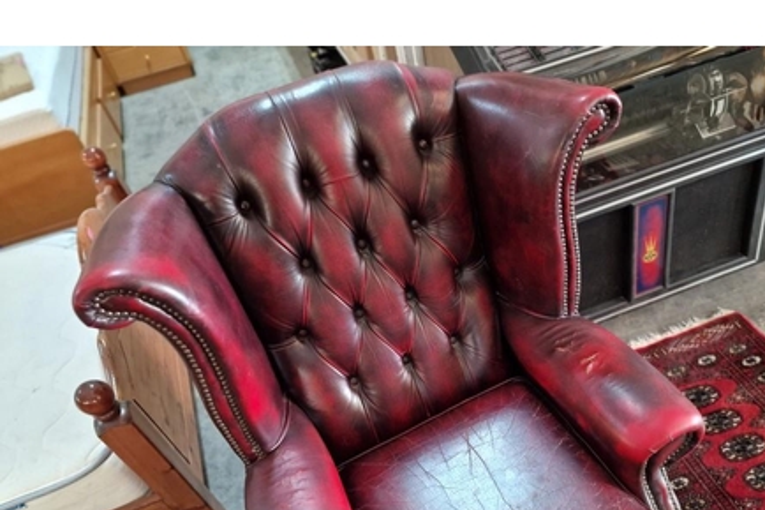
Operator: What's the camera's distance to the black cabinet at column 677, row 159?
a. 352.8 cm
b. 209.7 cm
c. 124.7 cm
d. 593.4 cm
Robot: b.
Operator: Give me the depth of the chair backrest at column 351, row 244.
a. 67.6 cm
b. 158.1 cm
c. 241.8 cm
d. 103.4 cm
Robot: b.
